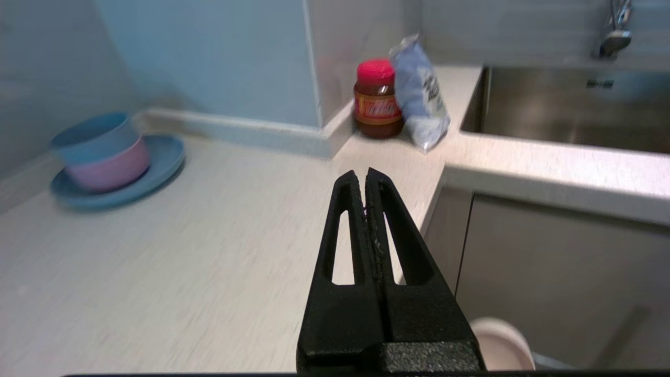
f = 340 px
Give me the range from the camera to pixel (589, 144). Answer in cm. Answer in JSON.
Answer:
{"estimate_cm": 84.9}
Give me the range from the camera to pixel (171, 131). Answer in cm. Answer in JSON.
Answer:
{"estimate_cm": 69.5}
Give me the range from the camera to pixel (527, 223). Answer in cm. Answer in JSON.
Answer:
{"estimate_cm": 52.7}
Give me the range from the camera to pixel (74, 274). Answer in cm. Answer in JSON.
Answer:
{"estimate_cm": 41.6}
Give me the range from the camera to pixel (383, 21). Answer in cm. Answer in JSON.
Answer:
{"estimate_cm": 67.4}
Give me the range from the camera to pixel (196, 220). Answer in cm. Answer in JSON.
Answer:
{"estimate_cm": 47.1}
